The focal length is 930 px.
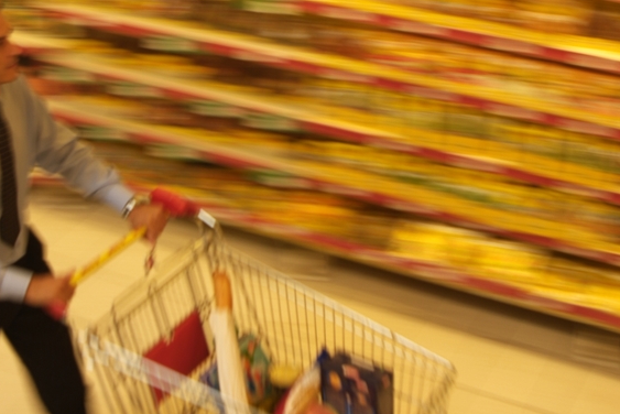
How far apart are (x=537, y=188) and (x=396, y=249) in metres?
0.57

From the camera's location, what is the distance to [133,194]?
98.4 inches

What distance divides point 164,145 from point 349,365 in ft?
6.09

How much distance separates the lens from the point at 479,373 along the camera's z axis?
3.35m

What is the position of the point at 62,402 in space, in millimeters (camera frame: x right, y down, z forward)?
(-656, 515, 2494)

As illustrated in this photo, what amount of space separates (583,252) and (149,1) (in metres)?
1.89

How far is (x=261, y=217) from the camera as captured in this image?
147 inches

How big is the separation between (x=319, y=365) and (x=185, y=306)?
1067mm

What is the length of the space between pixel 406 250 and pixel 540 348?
0.60 meters

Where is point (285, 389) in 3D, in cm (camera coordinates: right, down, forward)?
(-6, 45, 234)

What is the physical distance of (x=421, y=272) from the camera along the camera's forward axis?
3500 mm

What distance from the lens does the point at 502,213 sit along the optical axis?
3.36 metres

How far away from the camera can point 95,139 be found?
3.94m

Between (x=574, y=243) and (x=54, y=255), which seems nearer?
(x=574, y=243)

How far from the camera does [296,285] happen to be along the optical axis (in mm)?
2271

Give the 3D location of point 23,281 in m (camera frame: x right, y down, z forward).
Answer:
(-0.66, 0.17, 2.15)

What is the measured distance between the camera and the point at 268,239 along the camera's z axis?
13.1 ft

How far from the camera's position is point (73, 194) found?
4.21m

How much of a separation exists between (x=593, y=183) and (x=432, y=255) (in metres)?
0.65

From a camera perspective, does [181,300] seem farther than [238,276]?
Yes

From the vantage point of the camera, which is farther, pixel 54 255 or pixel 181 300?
pixel 54 255

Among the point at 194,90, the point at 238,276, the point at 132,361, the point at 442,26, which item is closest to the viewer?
the point at 132,361

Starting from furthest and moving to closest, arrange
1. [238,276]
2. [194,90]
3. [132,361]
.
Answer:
1. [194,90]
2. [238,276]
3. [132,361]
